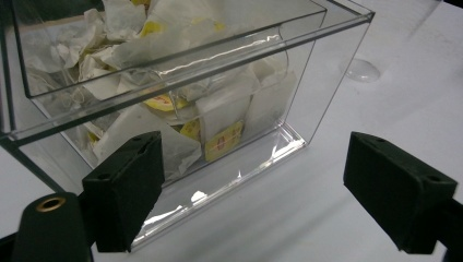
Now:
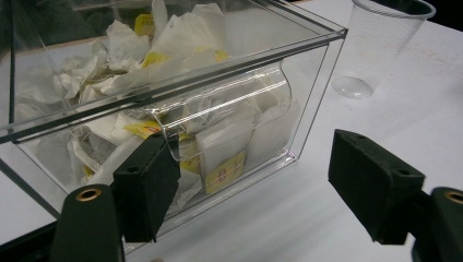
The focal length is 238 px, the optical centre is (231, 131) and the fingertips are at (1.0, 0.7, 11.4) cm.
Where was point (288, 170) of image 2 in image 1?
[298, 156]
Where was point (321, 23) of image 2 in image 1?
[344, 5]
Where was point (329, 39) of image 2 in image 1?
[355, 24]
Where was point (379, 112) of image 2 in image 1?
[386, 97]
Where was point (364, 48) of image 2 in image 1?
[374, 29]
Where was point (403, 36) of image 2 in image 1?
[417, 17]
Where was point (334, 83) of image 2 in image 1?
[341, 65]
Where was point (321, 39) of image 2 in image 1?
[348, 24]
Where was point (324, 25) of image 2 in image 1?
[349, 8]
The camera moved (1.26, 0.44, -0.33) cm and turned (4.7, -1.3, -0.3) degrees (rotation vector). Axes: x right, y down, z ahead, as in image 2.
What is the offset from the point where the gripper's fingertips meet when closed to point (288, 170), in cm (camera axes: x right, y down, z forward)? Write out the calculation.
Same point in image 1: (298, 156)
Lens distortion: small
Without the rotation = (298, 156) rotated by (-4.7, 1.3, 0.3) degrees = (305, 177)
Disparity in x = 305 − 288 = 17 px
Pixels from centre = 305 − 231 = 74 px
Depth = (focal length × move right − pixels from centre × move ahead) ÷ disparity = (238 × 1.26 − 74 × (-0.33)) ÷ 17 = (299.88 − (-24.42)) ÷ 17 = 324.3 ÷ 17 = 19.1 cm
Right of the camera = (x − centre x) × depth ÷ focal length = (288 − 231) × 19.1 ÷ 238 = 4.6 cm
Down from the camera = (y − centre y) × depth ÷ focal length = (170 − 131) × 19.1 ÷ 238 = 3.1 cm
From the fingertips = (right, down, depth) − fingertips = (4.6, 3.1, 19.1) − (1.0, 0.7, 11.4) = (3.6, 2.4, 7.7) cm
Would closing now pinch that exact spot? no
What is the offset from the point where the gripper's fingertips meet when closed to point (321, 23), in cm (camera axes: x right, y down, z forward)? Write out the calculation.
Same point in image 1: (344, 5)
Lens distortion: small
Without the rotation = (344, 5) rotated by (-4.7, 1.3, 0.3) degrees = (347, 28)
Disparity in x = 347 − 321 = 26 px
Pixels from centre = 347 − 231 = 116 px
Depth = (focal length × move right − pixels from centre × move ahead) ÷ disparity = (238 × 1.26 − 116 × (-0.33)) ÷ 26 = (299.88 − (-38.28)) ÷ 26 = 338.16 ÷ 26 = 13.0 cm
Right of the camera = (x − centre x) × depth ÷ focal length = (321 − 231) × 13.0 ÷ 238 = 4.9 cm
Down from the camera = (y − centre y) × depth ÷ focal length = (23 − 131) × 13.0 ÷ 238 = -5.9 cm
From the fingertips = (right, down, depth) − fingertips = (4.9, -5.9, 13.0) − (1.0, 0.7, 11.4) = (3.9, -6.6, 1.6) cm
Would closing now pinch that exact spot? no
